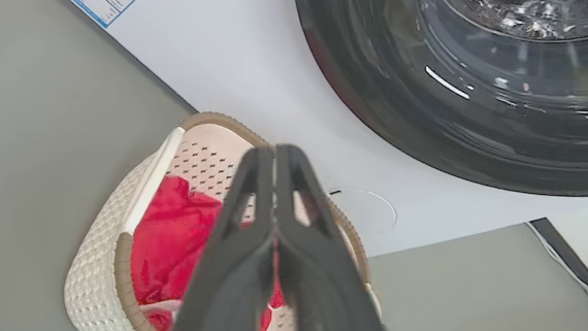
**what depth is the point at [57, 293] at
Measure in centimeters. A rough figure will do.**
49 cm

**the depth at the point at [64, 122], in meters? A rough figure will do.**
0.53 m

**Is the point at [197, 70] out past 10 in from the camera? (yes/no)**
Yes

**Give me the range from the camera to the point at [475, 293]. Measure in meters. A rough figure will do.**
1.01 m

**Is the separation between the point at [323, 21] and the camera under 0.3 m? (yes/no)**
No

